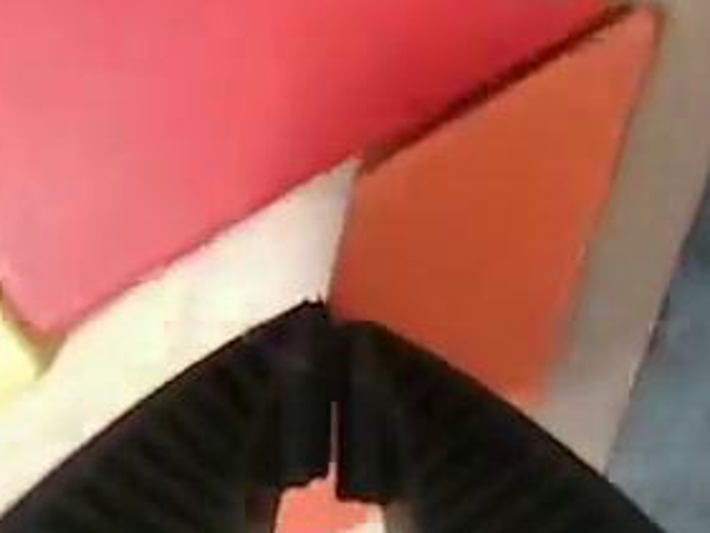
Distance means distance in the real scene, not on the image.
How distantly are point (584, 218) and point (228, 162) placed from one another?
0.037 m

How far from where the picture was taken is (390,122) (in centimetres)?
11.4

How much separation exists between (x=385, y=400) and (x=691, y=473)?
43mm

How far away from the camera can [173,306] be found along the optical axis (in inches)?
5.07

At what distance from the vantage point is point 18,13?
0.110 m

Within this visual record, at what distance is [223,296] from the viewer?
12.8 cm

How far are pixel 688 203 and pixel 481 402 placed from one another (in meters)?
0.029

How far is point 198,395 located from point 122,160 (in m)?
0.025

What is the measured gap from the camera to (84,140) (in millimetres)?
115

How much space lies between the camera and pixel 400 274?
4.72 inches

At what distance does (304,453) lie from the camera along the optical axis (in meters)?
0.115

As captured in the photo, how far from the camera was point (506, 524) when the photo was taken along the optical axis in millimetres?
97

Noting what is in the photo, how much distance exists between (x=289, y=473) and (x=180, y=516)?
0.74 inches

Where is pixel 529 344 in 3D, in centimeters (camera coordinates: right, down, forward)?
(1.9, 0.8, 12.3)

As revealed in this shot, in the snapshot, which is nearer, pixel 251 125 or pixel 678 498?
pixel 251 125

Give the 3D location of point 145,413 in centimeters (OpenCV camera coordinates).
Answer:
(-1.9, 1.3, 10.7)

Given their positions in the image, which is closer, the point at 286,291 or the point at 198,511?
the point at 198,511

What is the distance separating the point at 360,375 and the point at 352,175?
0.82 inches

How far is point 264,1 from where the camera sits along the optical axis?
108mm

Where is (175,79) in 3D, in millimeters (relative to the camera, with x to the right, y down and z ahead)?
(-18, -18, 112)
